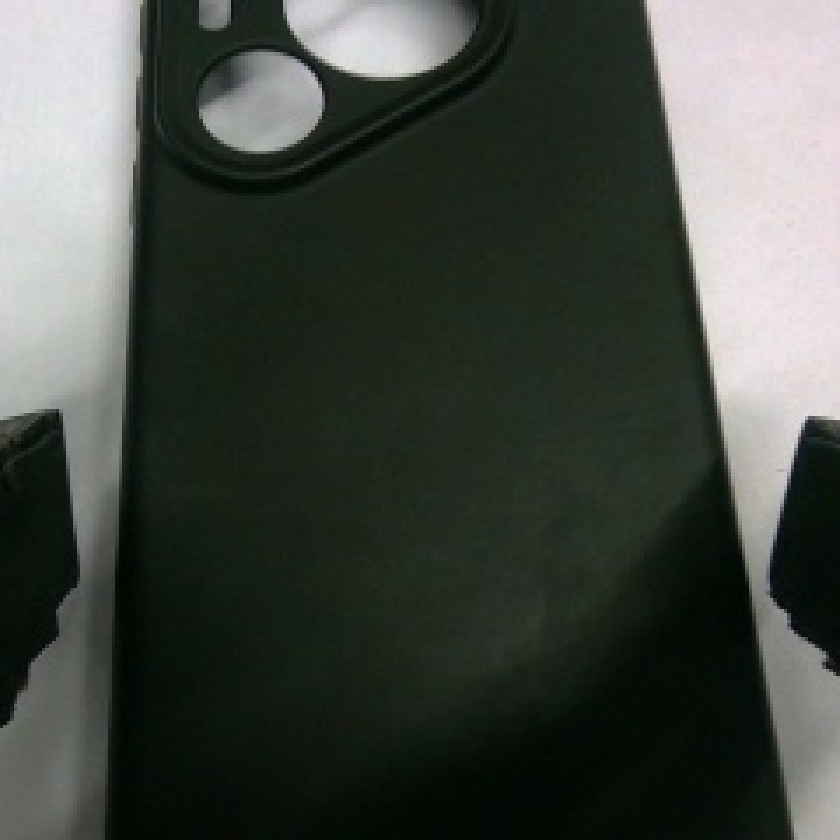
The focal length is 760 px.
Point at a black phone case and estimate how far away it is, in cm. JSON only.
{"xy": [418, 435], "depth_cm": 8.8}
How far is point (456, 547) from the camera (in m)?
0.085
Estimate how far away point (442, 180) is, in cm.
10.8
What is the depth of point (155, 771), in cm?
7.9
